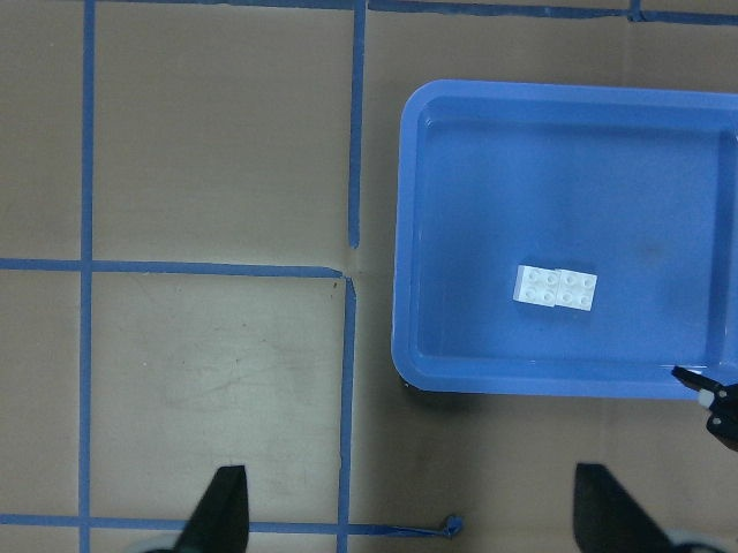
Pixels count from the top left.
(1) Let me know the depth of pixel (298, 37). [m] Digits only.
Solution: 0.480
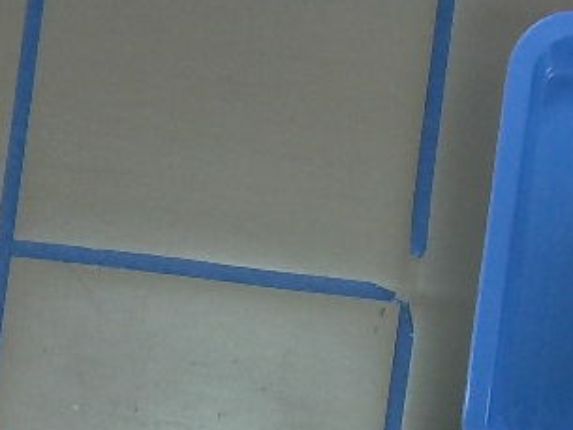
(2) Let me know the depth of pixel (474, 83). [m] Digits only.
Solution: 0.512
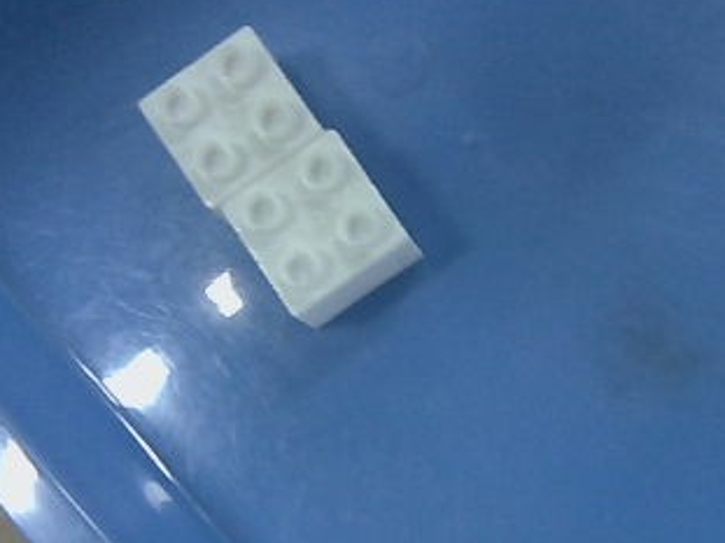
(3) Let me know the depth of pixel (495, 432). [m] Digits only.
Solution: 0.252
